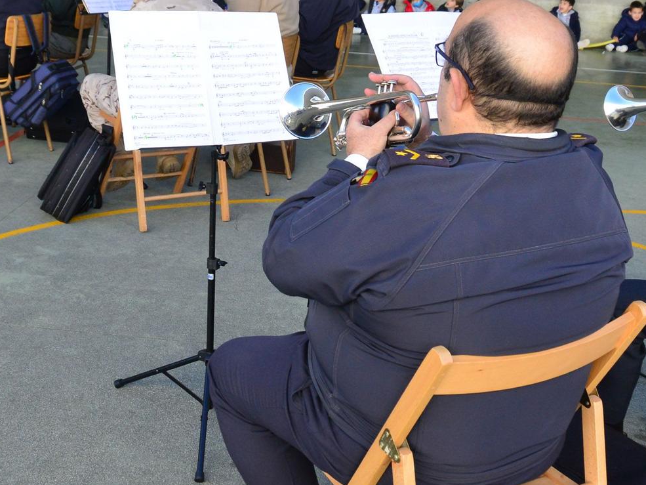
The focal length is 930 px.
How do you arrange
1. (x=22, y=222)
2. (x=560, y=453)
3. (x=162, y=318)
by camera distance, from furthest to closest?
(x=22, y=222), (x=162, y=318), (x=560, y=453)

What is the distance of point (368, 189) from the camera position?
188 centimetres

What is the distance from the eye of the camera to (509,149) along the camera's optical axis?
1.90 m

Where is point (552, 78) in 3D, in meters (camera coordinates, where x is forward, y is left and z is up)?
(1.90, -0.46, 0.33)

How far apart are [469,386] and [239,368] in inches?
29.1

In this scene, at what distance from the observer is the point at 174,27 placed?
10.9ft

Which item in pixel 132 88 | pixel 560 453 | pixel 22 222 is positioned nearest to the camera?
pixel 560 453

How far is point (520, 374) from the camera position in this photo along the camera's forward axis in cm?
183

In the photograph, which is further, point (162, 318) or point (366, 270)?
point (162, 318)

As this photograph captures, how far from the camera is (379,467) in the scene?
6.46 ft

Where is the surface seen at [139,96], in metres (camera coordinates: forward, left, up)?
(3.29, 0.66, 0.52)

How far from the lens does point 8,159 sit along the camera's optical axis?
578cm

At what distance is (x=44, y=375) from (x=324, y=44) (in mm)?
3749

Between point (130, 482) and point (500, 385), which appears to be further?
point (130, 482)

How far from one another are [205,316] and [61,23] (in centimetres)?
361

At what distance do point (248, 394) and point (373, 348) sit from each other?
1.54 ft

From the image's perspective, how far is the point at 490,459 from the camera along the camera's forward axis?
2053 millimetres

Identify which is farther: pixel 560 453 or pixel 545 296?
pixel 560 453

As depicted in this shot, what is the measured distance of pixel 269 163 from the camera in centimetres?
611

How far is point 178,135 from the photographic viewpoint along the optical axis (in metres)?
3.26

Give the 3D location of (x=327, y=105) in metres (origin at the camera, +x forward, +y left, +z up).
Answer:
(2.49, -0.01, 0.37)

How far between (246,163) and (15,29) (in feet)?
5.41

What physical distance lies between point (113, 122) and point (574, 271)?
356cm
